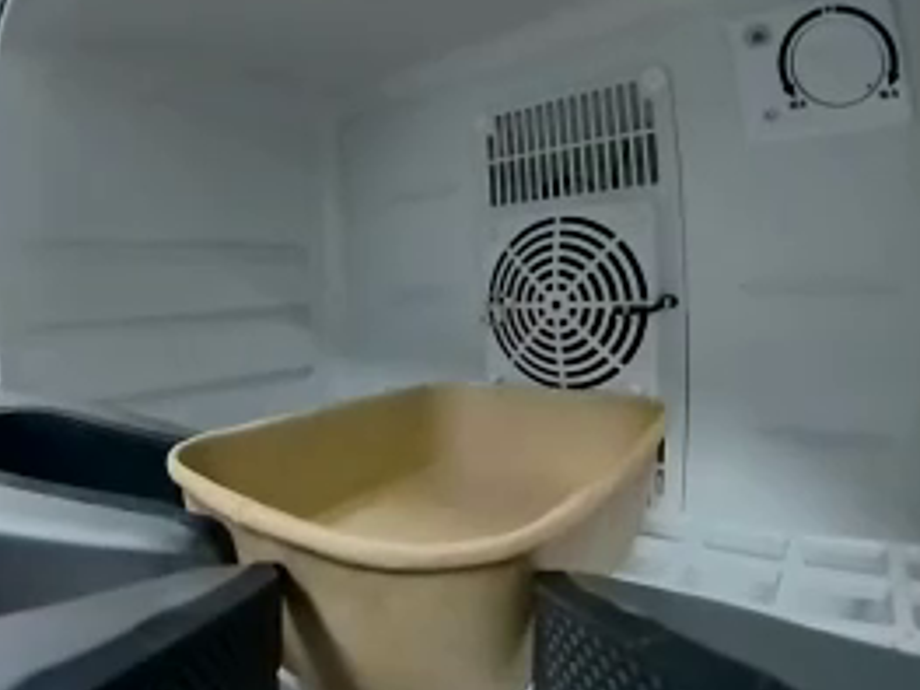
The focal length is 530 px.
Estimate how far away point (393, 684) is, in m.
0.095
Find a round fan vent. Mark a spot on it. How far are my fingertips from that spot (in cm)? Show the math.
Where the fingertips would meet: at (382, 575), depth ≈ 10.7 cm
Round fan vent: at (571, 299), depth ≈ 23.7 cm
Forward = object depth - fingertip depth = 23.7 - 10.7 = 13.0 cm
Right of the fingertips ≈ 7.9 cm
Down from the fingertips ≈ -6.6 cm
Distance = √(forward² + right² + down²) = √(13.0² + 7.9² + (-6.6)²) = 16.6 cm
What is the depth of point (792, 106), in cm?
17.2
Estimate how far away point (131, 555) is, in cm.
9.8
